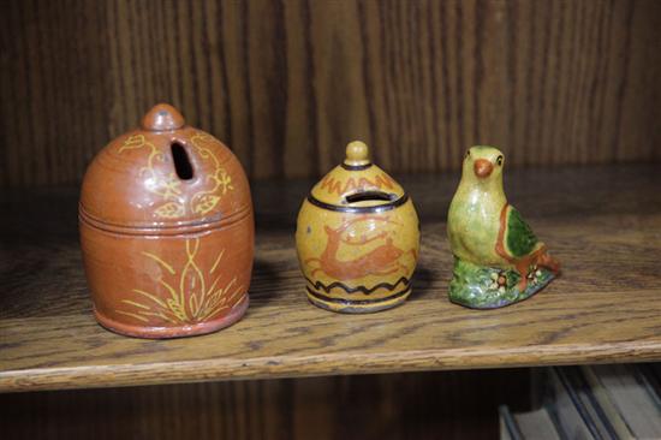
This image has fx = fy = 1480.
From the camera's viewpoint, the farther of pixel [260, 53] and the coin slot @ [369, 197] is pixel [260, 53].
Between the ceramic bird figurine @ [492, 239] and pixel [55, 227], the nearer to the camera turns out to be the ceramic bird figurine @ [492, 239].
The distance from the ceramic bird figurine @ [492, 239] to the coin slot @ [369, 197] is 77 millimetres.
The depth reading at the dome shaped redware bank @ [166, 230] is 833 millimetres.
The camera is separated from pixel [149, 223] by 832 millimetres.
